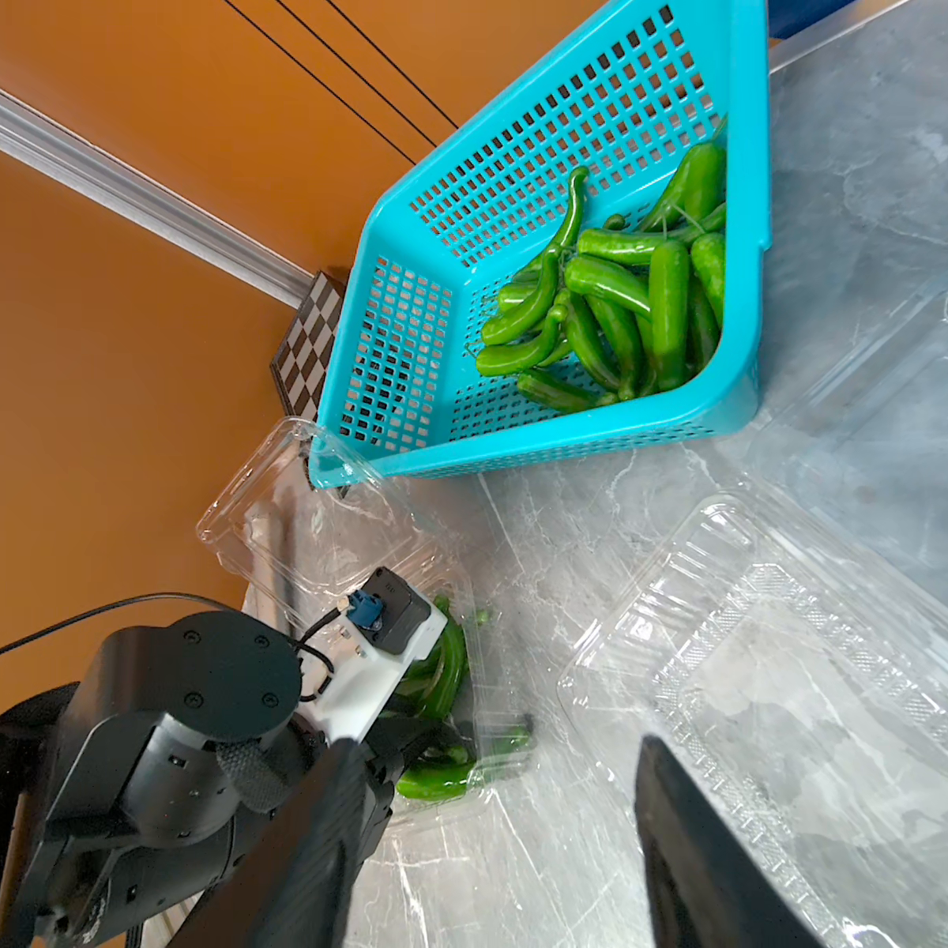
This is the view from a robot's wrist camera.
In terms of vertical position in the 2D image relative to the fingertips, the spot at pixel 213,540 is further up.
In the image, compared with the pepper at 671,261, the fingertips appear lower.
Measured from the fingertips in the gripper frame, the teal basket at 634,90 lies 9 centimetres right, 14 centimetres up and 35 centimetres forward.
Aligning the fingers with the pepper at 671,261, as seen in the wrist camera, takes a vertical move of 5 centimetres up.
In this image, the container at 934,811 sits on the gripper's right.
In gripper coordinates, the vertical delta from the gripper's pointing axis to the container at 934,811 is 11 centimetres down.
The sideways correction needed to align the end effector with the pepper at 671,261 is 10 centimetres right.
